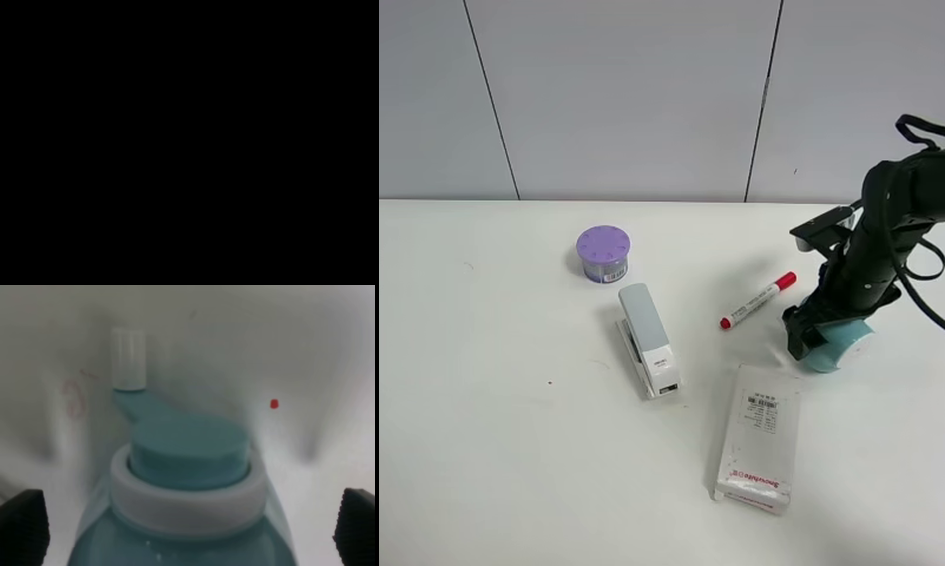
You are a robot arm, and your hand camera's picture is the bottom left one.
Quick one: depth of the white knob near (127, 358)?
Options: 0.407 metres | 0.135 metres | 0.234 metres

0.135 metres

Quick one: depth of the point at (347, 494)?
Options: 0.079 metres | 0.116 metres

0.116 metres

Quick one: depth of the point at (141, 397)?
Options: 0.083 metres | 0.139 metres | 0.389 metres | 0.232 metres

0.139 metres

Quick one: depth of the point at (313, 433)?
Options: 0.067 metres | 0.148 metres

0.148 metres

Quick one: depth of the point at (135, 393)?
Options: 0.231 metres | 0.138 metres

0.138 metres

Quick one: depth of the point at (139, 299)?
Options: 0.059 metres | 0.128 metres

0.128 metres

